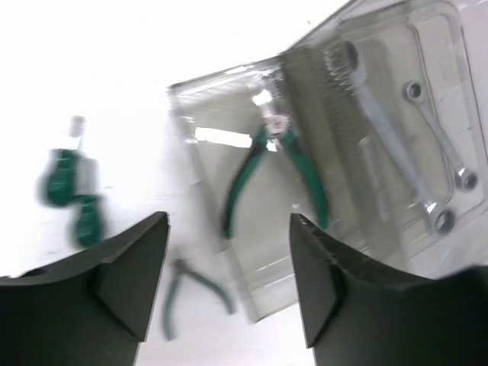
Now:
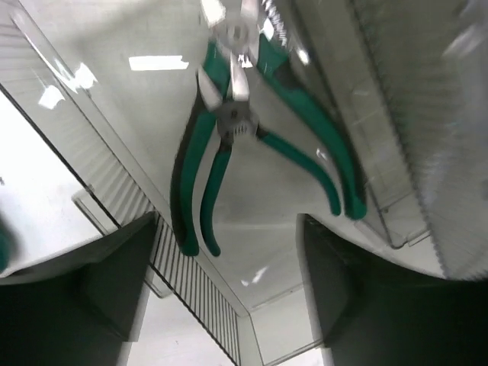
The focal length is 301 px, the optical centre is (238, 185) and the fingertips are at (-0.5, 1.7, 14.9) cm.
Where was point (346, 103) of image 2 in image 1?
[321, 175]
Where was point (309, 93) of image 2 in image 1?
[307, 160]
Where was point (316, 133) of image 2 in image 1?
[307, 182]
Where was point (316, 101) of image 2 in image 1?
[309, 165]
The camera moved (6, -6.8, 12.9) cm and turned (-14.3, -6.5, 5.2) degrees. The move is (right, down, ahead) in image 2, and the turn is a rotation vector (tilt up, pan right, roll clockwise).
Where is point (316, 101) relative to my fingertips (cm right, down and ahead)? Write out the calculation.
Same point in image 1: (309, 165)
Lens distortion: small
Without the rotation = (309, 165) rotated by (14.3, 6.5, -5.2) degrees = (345, 76)
Parallax in x = 345 − 316 = 29 px
Pixels from centre = 345 − 238 = 107 px
Depth = (focal length × move right − pixels from centre × move ahead) ÷ parallax = (301 × 6 − 107 × 12.9) ÷ 29 = (1806 − 1380.3) ÷ 29 = 425.7 ÷ 29 = 14.7 cm
Right of the camera = (x − centre x) × depth ÷ focal length = (316 − 238) × 14.7 ÷ 301 = 3.8 cm
Down from the camera = (y − centre y) × depth ÷ focal length = (101 − 185) × 14.7 ÷ 301 = -4.1 cm
From the fingertips = (right, down, depth) − fingertips = (3.8, -4.1, 14.7) − (-0.5, 1.7, 14.9) = (4.3, -5.8, -0.2) cm
Is that point where the fingertips would close? no
